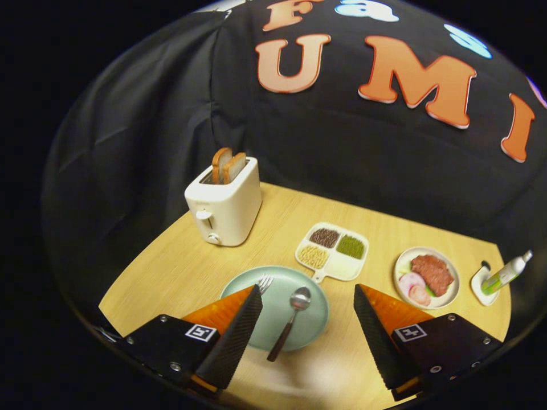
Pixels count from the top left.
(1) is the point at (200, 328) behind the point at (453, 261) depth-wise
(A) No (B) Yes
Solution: (A) No
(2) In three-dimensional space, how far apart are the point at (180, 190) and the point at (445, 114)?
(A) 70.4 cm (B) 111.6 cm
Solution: (B) 111.6 cm
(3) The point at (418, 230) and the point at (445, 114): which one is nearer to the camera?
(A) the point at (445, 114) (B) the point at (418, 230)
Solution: (A) the point at (445, 114)
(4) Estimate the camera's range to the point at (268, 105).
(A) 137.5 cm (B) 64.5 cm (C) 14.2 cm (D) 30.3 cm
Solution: (B) 64.5 cm
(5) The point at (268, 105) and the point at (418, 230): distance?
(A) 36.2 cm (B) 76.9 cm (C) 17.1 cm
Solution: (B) 76.9 cm
